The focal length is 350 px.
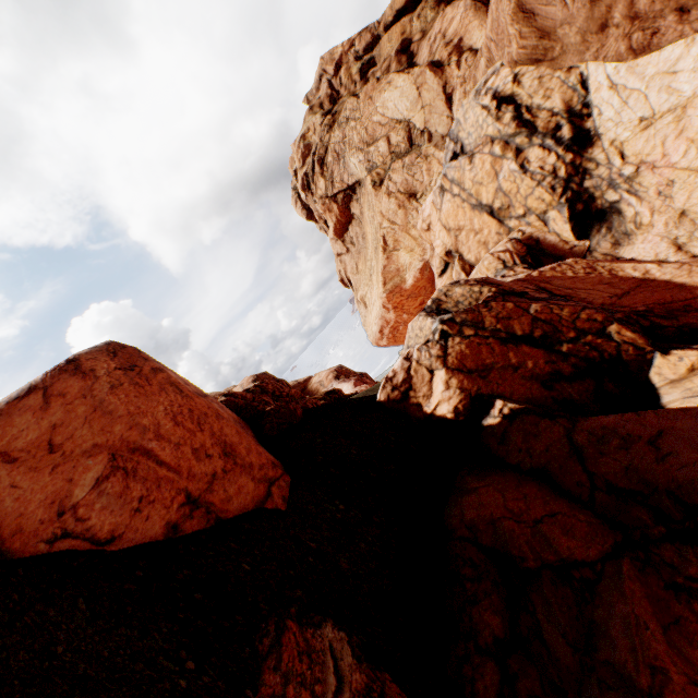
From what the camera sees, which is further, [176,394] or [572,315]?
[572,315]

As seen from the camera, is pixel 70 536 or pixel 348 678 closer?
pixel 348 678

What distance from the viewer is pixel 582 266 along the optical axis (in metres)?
11.8

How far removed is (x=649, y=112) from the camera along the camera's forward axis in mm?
12016

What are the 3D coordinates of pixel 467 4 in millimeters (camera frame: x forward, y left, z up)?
(25031, -8487, 24679)

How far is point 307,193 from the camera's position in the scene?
1446 inches

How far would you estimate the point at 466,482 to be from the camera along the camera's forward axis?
7.34 meters

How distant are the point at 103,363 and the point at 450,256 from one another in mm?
18094

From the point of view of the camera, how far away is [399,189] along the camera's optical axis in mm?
27453

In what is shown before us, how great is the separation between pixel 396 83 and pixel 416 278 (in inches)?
608

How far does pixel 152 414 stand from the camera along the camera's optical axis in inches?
255

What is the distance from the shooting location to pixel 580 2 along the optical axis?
483 inches

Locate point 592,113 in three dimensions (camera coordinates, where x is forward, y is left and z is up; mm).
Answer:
(13477, -9413, 9076)

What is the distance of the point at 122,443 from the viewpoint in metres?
6.05

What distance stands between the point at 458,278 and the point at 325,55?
3025 centimetres

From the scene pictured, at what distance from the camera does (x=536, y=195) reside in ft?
47.9

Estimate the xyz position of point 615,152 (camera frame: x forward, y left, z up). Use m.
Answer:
(12.86, -9.83, 7.25)

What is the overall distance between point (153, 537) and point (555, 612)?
6268mm

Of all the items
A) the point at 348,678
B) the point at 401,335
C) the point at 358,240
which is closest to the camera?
the point at 348,678

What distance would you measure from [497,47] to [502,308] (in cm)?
1448

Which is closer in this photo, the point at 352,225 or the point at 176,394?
the point at 176,394

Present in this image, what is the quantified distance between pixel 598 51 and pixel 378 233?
57.8 feet

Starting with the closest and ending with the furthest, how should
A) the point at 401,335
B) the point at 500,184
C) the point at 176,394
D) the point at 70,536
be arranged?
the point at 70,536 < the point at 176,394 < the point at 500,184 < the point at 401,335
